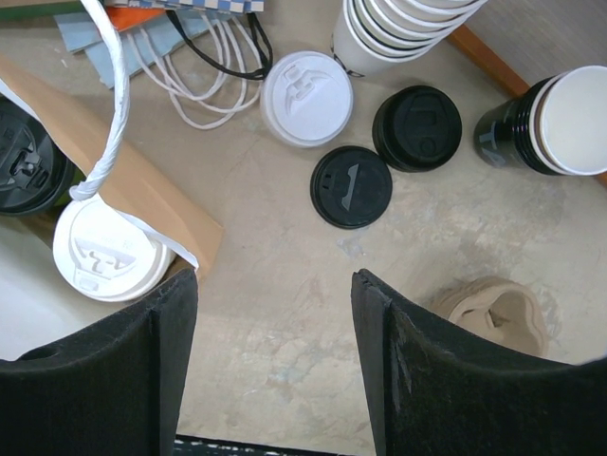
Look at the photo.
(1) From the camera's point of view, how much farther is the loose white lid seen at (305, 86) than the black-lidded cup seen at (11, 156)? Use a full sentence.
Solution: How much farther the loose white lid seen at (305, 86) is than the black-lidded cup seen at (11, 156) from the camera: 4.3 in.
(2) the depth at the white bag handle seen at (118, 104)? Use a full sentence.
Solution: The range from the camera to the white bag handle seen at (118, 104) is 3.9 in.
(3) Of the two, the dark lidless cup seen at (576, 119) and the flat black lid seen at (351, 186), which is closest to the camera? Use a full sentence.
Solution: Out of the dark lidless cup seen at (576, 119) and the flat black lid seen at (351, 186), closest to the camera is the dark lidless cup.
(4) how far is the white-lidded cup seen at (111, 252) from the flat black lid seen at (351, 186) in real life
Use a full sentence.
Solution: Taking depth into account, the flat black lid seen at (351, 186) and the white-lidded cup seen at (111, 252) are 9.8 in apart.
